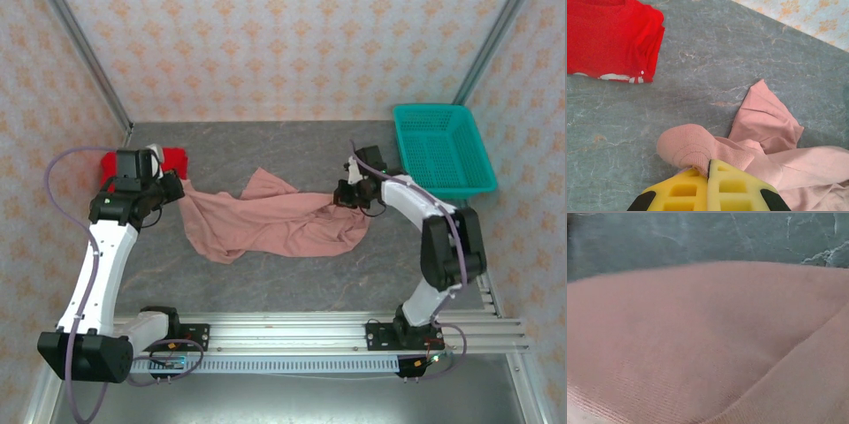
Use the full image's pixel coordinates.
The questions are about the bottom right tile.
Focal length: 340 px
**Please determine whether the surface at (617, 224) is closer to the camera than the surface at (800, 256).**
No

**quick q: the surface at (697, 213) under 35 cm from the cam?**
Yes

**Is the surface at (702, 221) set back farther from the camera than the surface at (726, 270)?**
Yes

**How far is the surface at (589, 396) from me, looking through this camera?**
Roughly 8.8 cm

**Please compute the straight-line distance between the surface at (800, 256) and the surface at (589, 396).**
Roughly 10.5 cm

